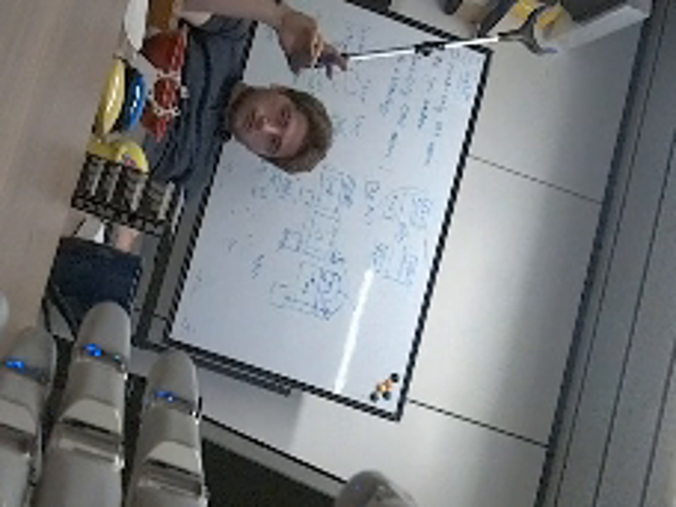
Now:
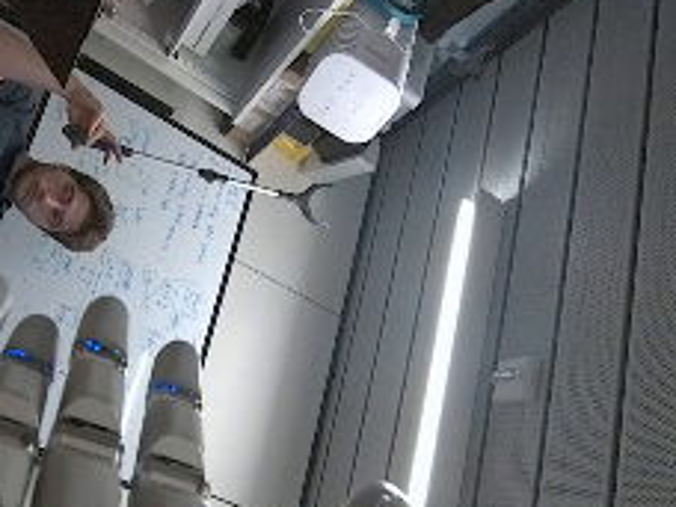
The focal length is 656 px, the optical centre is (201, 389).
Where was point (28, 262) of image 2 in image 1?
[248, 192]
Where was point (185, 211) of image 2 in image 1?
[408, 111]
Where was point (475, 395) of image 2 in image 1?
out of view
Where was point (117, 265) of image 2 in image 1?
[338, 181]
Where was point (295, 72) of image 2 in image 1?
out of view
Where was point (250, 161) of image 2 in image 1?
[483, 39]
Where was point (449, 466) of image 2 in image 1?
out of view
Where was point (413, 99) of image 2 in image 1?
out of view
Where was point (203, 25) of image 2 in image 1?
out of view
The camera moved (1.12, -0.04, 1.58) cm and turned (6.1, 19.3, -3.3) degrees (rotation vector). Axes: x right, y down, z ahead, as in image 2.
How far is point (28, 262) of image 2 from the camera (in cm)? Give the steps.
In image 1: (248, 192)
Lens distortion: small, but non-square pixels can throw off triangulation
Estimated depth ≈ 205.9 cm
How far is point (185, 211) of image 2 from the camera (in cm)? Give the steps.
In image 1: (408, 111)
Lens distortion: small, but non-square pixels can throw off triangulation
Estimated depth ≈ 231.5 cm
